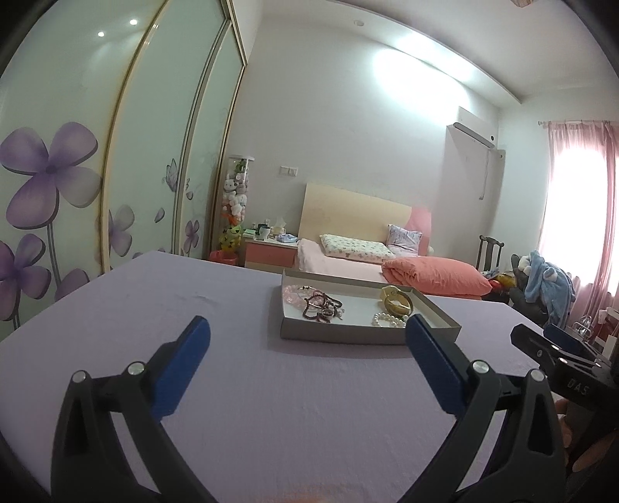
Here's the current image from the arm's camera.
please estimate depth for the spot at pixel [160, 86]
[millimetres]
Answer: Maybe 781 millimetres.
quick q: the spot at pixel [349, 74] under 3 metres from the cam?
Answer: Yes
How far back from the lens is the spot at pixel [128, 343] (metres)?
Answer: About 0.218 metres from the camera.
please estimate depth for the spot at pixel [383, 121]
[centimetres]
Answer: Looks like 222.3 centimetres.
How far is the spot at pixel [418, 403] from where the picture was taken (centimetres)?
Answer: About 22.0 centimetres.
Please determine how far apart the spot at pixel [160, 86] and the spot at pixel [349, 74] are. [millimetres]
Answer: Just about 2076 millimetres.
